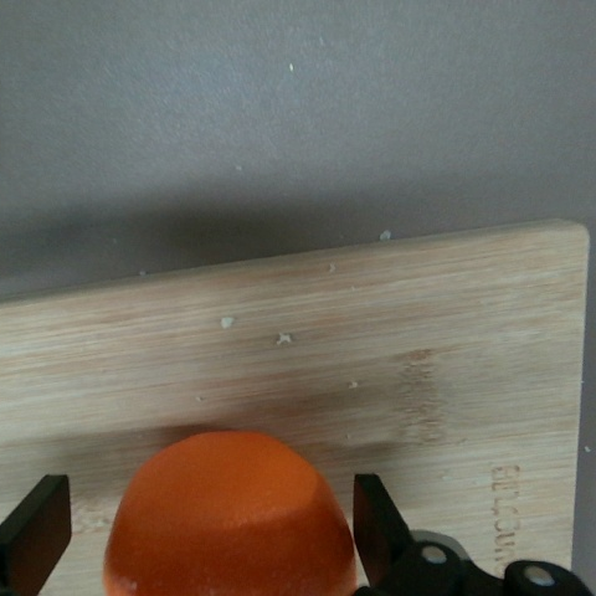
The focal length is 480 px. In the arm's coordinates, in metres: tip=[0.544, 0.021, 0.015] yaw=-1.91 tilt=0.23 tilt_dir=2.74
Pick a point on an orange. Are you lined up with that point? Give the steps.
Orange: at (227, 514)
Spot straight below the gripper: (217, 448)
Offset right in the picture ≈ 0.007 m
Offset up in the picture ≈ 0.019 m (measured parallel to the ground, though from here the point appears below the landing spot)
Picture right, in the arm's axes = (cos(yaw), sin(yaw)) = (cos(-1.91), sin(-1.91)) = (-0.333, -0.943)
Picture up, in the arm's axes = (-sin(yaw), cos(yaw)) = (0.943, -0.333)
Move = offset right × picture right + offset up × picture up = 0.007 × (-0.333, -0.943) + 0.019 × (0.943, -0.333) = (0.016, -0.013) m
Target = tip + move = (0.544, 0.021) + (0.016, -0.013) = (0.560, 0.008) m
Distance to move = √(0.016² + (-0.013)²) = 0.021 m
Lined up (within 0.02 m)? 0.021 ≥ 0.02, so no
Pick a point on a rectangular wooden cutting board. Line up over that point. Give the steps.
Rectangular wooden cutting board: at (417, 363)
Spot straight below the gripper: (217, 448)
Offset right in the picture ≈ 0.069 m
Offset up in the picture ≈ 0.040 m
Picture right, in the arm's axes = (cos(yaw), sin(yaw)) = (cos(-1.91), sin(-1.91)) = (-0.333, -0.943)
Picture up, in the arm's axes = (-sin(yaw), cos(yaw)) = (0.943, -0.333)
Move = offset right × picture right + offset up × picture up = 0.069 × (-0.333, -0.943) + 0.040 × (0.943, -0.333) = (0.015, -0.078) m
Target = tip + move = (0.544, 0.021) + (0.015, -0.078) = (0.559, -0.057) m
Distance to move = √(0.015² + (-0.078)²) = 0.079 m
Lined up before the move (within 0.02 m)? 0.079 ≥ 0.02, so no
